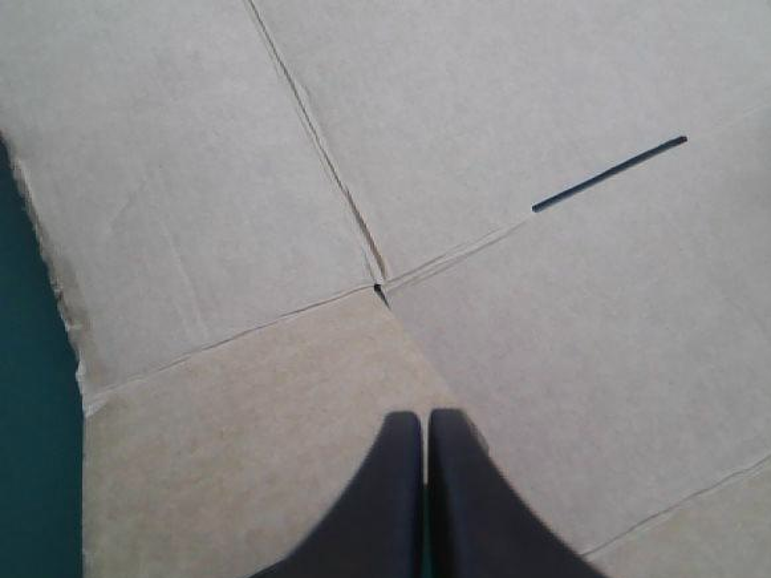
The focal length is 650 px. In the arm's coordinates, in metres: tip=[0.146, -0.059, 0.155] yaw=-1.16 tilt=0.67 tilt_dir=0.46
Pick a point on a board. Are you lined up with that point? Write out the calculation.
Board: at (531, 334)
Spot straight below the gripper: (438, 473)
Gap right in the image: about 0.033 m
Gap up in the image: about 0.042 m
Image right, in the arm's axes = (cos(yaw), sin(yaw)) = (cos(-1.16), sin(-1.16)) = (0.399, -0.917)
Image up, in the arm's axes = (-sin(yaw), cos(yaw)) = (0.917, 0.399)
Move = gap right * image right + gap up * image up = 0.033 * (0.399, -0.917) + 0.042 * (0.917, 0.399) = (0.052, -0.014) m
Goal = tip + move = (0.146, -0.059) + (0.052, -0.014) = (0.198, -0.073) m
Length of the move = sqrt(0.052^2 + (-0.014)^2) = 0.054 m
Lined up (within 0.02 m)? 0.054 >= 0.02, so no
